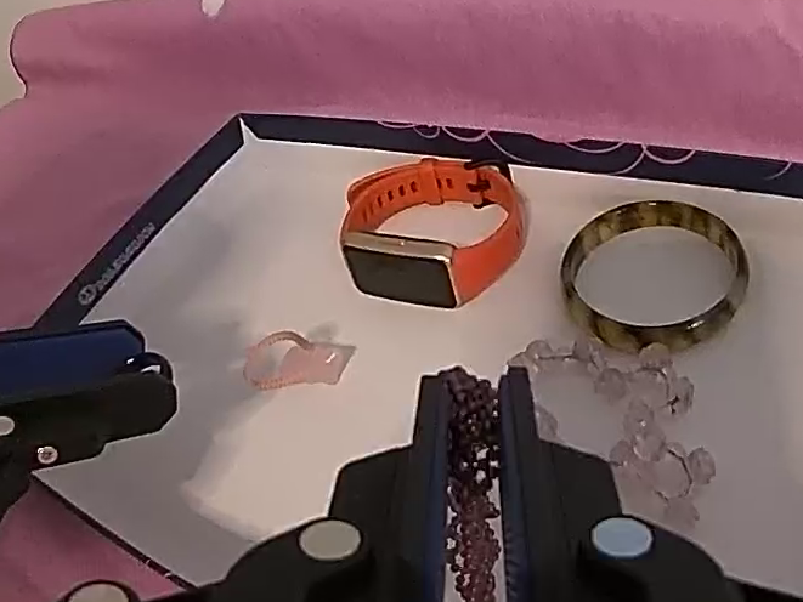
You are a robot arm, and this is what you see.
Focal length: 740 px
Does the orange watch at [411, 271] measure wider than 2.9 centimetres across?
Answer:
Yes
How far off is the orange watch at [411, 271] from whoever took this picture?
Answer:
24.7 centimetres
